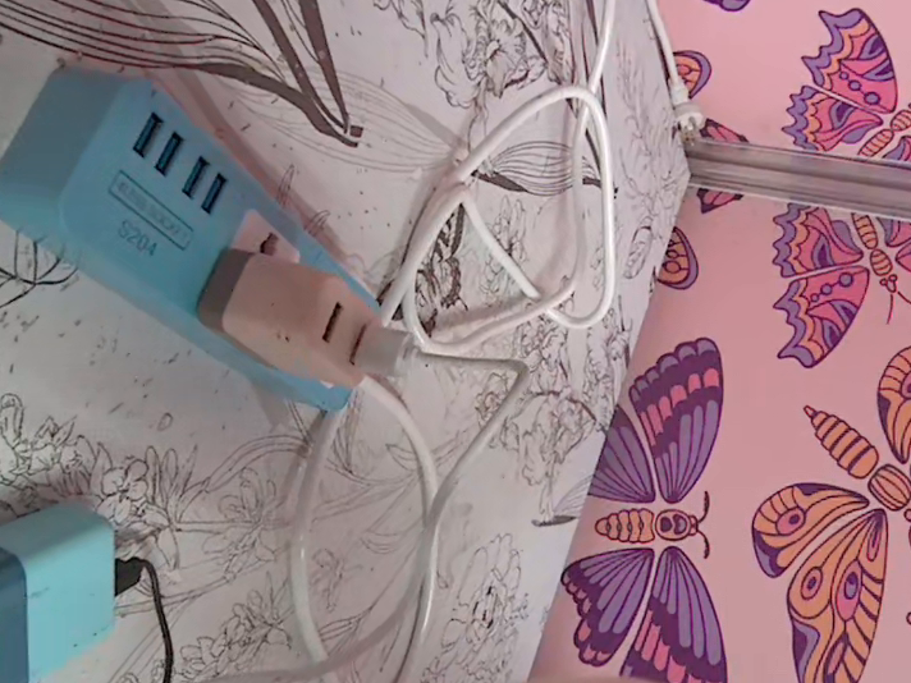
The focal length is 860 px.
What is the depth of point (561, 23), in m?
0.55
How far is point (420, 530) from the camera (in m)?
0.51
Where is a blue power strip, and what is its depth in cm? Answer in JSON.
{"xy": [113, 180], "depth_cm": 24.7}
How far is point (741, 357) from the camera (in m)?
0.80
